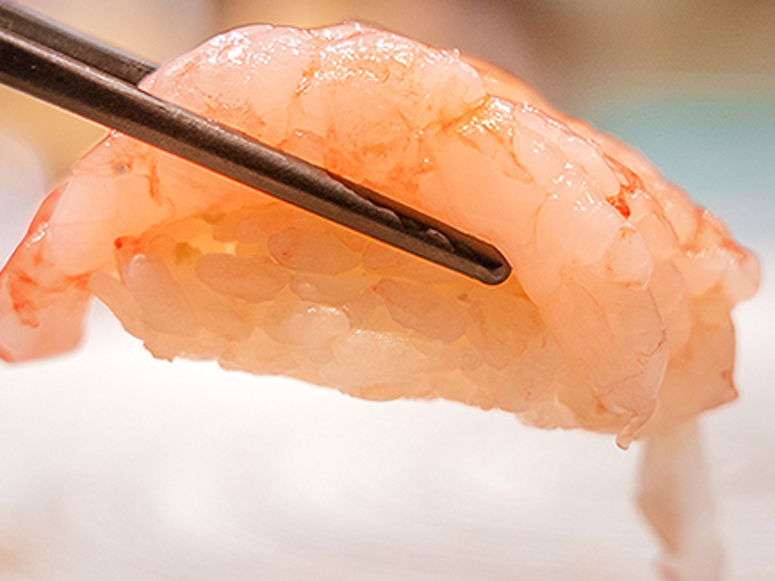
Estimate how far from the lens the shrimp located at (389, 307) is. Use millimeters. Around 215 mm
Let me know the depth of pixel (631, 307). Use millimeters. Around 210 mm
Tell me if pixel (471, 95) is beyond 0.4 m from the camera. Nope
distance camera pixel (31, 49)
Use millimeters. Around 201 mm
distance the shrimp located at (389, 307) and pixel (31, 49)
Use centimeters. Around 3.7 cm
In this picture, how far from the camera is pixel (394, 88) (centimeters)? Around 21.4 cm
